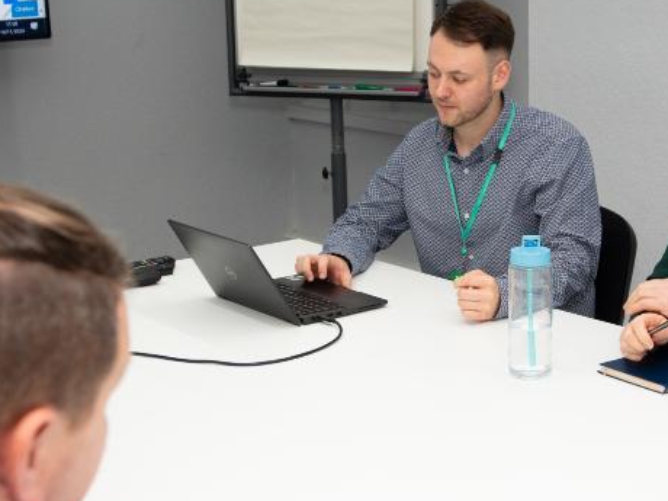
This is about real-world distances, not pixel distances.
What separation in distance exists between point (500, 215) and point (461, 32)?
440mm

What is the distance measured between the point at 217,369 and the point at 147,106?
281cm

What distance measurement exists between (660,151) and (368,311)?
51.0 inches

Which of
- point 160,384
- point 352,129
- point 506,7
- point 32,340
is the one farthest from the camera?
point 352,129

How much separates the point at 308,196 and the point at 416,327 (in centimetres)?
286

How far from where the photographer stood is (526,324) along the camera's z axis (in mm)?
2036

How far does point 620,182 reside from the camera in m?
3.39

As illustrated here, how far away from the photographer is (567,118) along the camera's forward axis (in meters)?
3.52

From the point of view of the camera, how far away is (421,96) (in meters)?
3.61

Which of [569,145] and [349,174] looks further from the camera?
[349,174]

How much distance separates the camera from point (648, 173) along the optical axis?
330 centimetres

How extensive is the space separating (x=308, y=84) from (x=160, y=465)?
2.46 m

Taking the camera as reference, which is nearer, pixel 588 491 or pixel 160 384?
pixel 588 491

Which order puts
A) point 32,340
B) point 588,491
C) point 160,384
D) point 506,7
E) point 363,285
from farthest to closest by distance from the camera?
point 506,7
point 363,285
point 160,384
point 588,491
point 32,340

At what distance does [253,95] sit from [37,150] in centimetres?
97

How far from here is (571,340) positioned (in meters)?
2.11

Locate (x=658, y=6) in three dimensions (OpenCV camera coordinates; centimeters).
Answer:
(88, -66, 316)

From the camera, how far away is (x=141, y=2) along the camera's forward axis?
4.56 meters

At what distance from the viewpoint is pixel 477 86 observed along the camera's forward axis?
8.78ft

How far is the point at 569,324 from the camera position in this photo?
7.27ft

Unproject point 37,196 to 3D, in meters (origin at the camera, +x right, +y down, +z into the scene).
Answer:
(-0.21, -0.04, 0.82)

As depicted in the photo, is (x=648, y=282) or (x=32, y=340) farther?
(x=648, y=282)

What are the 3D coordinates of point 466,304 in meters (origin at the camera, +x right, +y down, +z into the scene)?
(0.25, 0.10, 2.21)
